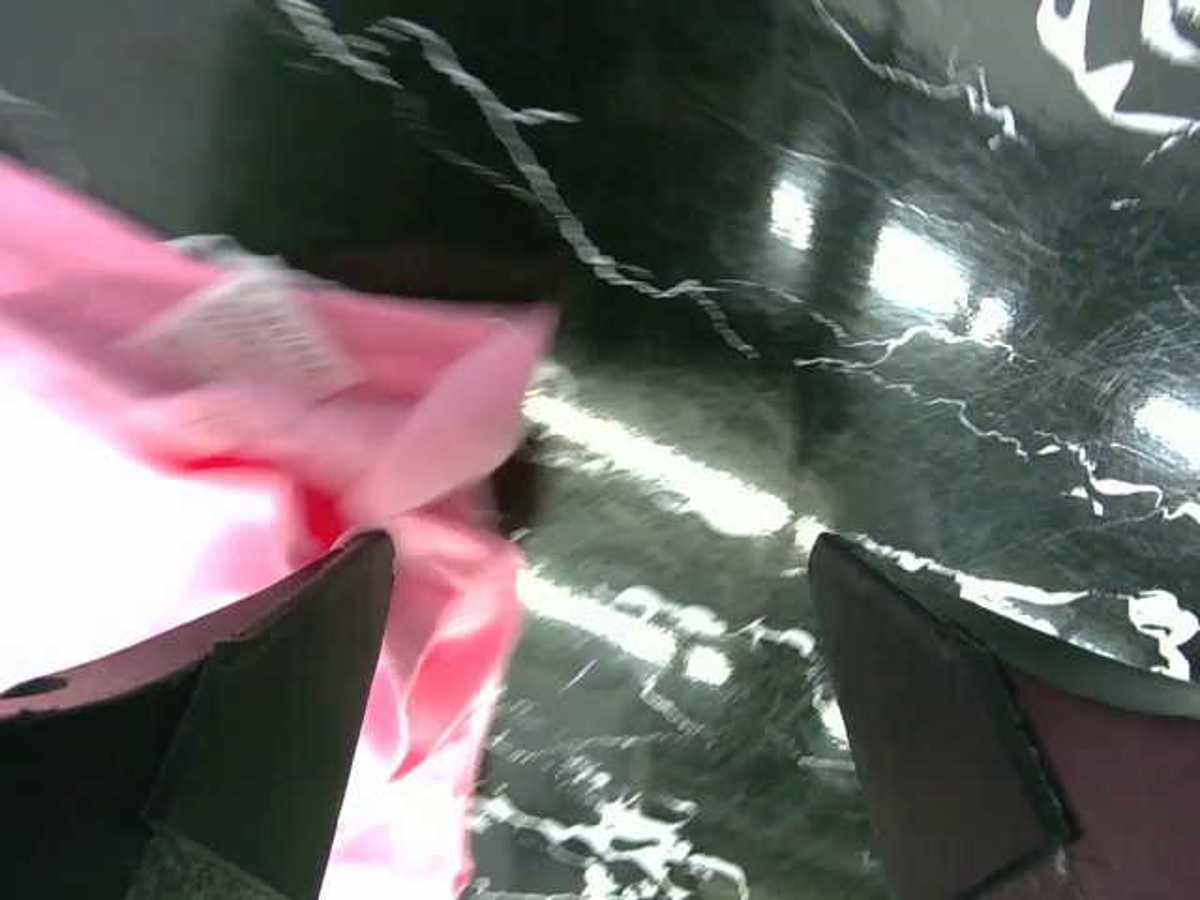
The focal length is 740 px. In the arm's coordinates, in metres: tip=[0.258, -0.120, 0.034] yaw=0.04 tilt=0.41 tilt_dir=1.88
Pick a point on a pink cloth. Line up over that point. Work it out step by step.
Pink cloth: at (218, 467)
Spot straight below the gripper: (612, 490)
Error right in the picture ~ -0.076 m
Error up in the picture ~ 0.017 m
Picture right, in the arm's axes = (cos(yaw), sin(yaw)) = (cos(0.04), sin(0.04)) = (0.999, 0.040)
Picture up, in the arm's axes = (-sin(yaw), cos(yaw)) = (-0.040, 0.999)
Move = error right * picture right + error up * picture up = -0.076 * (0.999, 0.040) + 0.017 * (-0.040, 0.999) = (-0.077, 0.014) m
Goal = tip + move = (0.258, -0.120) + (-0.077, 0.014) = (0.181, -0.106) m
Length of the move = sqrt((-0.077)**2 + 0.014**2) = 0.078 m
Lined up to begin with (within 0.02 m)? 0.078 >= 0.02, so no
